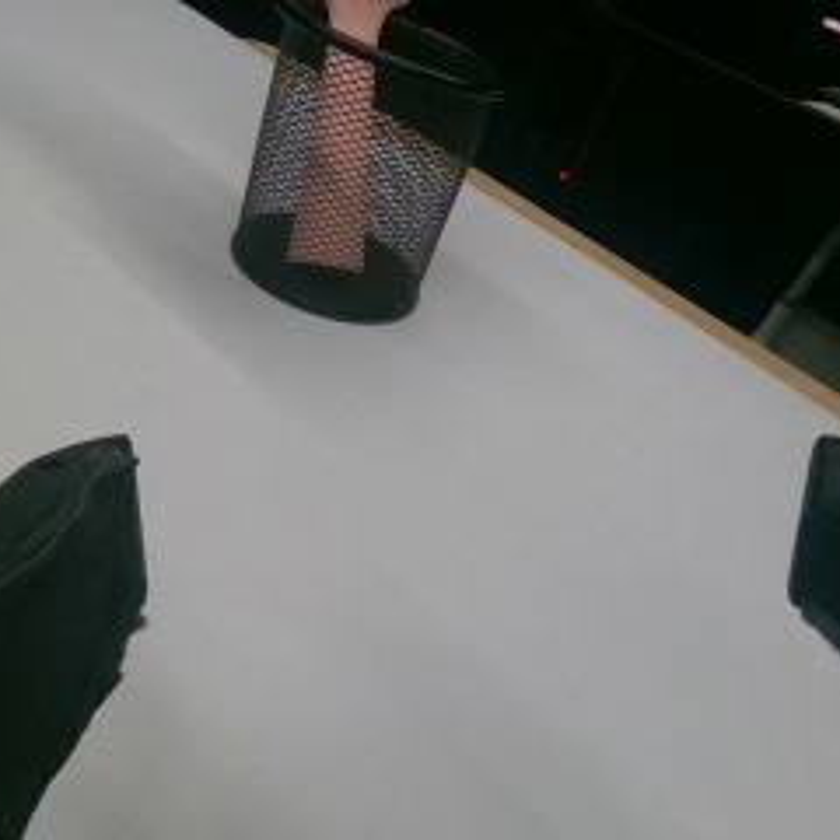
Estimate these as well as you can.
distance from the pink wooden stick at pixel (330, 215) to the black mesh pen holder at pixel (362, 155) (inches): 1.0
